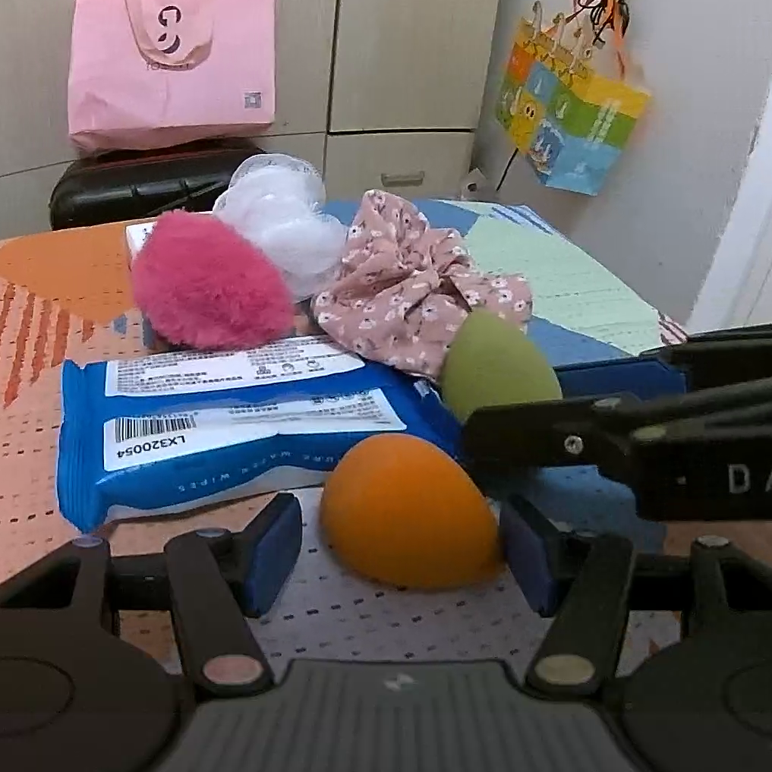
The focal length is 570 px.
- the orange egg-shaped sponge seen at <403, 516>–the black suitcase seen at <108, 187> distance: 75.8 centimeters
